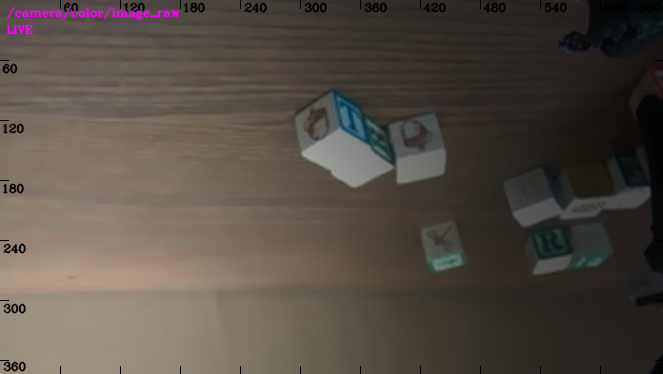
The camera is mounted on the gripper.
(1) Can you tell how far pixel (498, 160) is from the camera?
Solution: 52.8 cm
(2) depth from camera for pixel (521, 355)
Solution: 74.6 cm
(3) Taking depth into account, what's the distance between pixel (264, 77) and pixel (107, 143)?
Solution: 10.8 cm
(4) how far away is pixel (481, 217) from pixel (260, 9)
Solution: 31.9 cm
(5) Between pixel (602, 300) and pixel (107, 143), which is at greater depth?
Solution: Pixel (602, 300)
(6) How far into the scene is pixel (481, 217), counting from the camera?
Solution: 60.5 cm
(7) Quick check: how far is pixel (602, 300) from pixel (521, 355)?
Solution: 15.0 cm
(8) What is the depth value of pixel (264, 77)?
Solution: 39.7 cm
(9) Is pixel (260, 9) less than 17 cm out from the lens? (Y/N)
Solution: N
